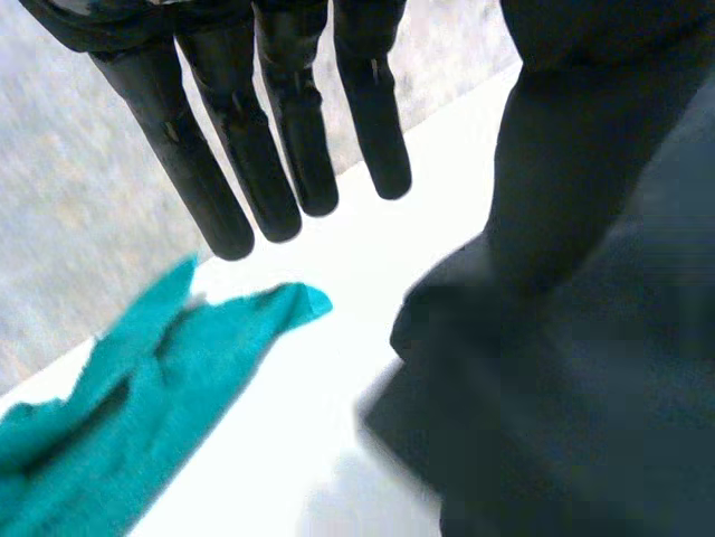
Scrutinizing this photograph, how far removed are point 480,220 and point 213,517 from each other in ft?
0.995

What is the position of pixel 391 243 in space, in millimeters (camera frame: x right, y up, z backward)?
(33, 28, -433)

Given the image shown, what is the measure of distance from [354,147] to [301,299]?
39.8cm

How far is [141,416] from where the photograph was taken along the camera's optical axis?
323 mm

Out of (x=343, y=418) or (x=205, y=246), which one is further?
(x=205, y=246)

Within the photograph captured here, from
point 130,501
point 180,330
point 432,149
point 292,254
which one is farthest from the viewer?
point 432,149

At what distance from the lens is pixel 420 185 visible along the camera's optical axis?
52.1 centimetres

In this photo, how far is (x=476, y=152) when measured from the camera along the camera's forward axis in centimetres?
52.6

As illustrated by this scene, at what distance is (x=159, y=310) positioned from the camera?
47.0cm

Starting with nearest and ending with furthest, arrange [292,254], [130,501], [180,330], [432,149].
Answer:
[130,501], [180,330], [292,254], [432,149]

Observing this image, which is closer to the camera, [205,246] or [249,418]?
[249,418]

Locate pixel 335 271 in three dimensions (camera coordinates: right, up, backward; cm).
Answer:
(-2.3, 0.1, -43.6)

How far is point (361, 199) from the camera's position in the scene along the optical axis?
57.3 centimetres

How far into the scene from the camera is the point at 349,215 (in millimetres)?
544

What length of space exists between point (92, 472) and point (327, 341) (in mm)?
183

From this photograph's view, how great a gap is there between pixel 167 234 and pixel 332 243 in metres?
0.263

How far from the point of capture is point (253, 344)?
34.6 cm

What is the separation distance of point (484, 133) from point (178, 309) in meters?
0.430

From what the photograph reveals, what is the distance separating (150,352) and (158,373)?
0.041 m

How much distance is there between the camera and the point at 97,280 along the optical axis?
583mm

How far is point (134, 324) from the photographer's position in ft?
1.514

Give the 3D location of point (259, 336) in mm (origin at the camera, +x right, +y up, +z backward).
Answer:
(-79, -51, -352)

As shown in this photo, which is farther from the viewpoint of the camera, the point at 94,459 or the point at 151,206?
the point at 151,206
